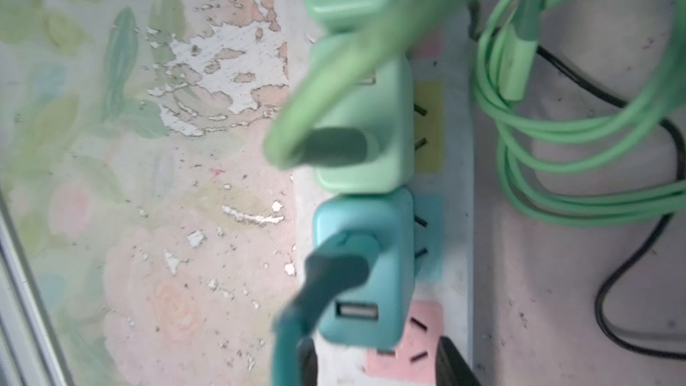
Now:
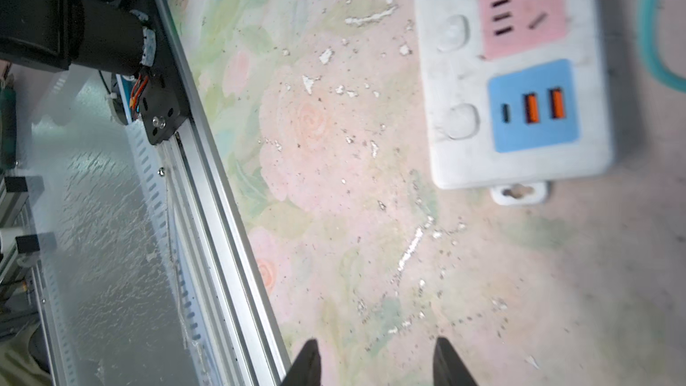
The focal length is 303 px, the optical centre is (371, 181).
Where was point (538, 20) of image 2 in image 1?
[419, 356]
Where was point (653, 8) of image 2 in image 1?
[519, 324]
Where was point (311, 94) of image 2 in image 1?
[175, 275]
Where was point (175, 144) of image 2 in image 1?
out of view
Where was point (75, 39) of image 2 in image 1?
moved
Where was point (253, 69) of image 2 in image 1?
[95, 214]
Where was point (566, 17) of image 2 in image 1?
hidden
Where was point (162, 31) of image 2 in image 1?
out of view
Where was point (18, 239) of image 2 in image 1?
out of view
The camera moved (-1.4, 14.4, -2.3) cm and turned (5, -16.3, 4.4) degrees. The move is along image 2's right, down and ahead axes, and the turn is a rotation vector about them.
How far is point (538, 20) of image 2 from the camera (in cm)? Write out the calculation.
Same point in image 1: (419, 356)
Lens distortion: small, but non-square pixels can throw off triangulation
Depth ≈ 13.4 cm
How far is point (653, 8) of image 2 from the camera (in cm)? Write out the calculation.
Same point in image 1: (519, 324)
Lens distortion: small, but non-square pixels can throw off triangulation
Depth ≈ 13.8 cm
